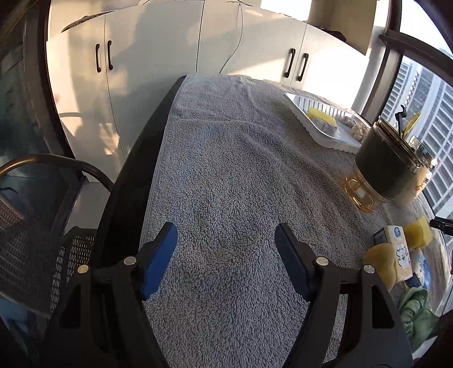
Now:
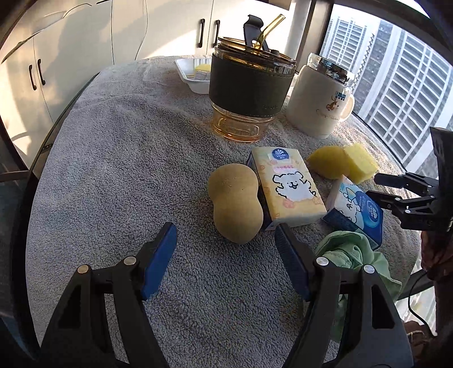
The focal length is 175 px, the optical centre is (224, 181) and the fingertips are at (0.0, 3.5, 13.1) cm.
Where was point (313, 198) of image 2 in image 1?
[409, 266]
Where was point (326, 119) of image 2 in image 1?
[411, 195]
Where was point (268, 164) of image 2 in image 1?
[393, 240]
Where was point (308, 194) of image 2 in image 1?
[408, 263]
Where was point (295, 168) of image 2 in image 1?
[403, 243]
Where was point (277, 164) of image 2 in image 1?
[397, 240]
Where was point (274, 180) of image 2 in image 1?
[397, 254]
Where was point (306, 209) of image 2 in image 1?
[407, 274]
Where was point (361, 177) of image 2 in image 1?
[423, 247]
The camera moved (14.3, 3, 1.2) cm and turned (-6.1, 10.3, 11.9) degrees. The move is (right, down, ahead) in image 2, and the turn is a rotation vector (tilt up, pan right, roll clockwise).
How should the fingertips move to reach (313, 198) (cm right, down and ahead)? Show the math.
Match in image 1: (409, 266)
Lens distortion: too large to triangulate
Estimated depth ≈ 13.0 cm
Right of the camera ≈ 7.3 cm
Down from the camera ≈ 1.4 cm
Offset = (right, down, depth) - fingertips = (7.3, 1.4, 13.0) - (0.0, 3.5, 13.1) = (7.3, -2.1, -0.1) cm
Between the fingers? no
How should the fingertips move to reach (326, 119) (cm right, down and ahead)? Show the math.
Match in image 1: (411, 195)
Lens distortion: too large to triangulate
Estimated depth ≈ 21.1 cm
Right of the camera ≈ 14.6 cm
Down from the camera ≈ -9.0 cm
Offset = (right, down, depth) - fingertips = (14.6, -9.0, 21.1) - (0.0, 3.5, 13.1) = (14.6, -12.5, 8.0) cm
Between the fingers? no
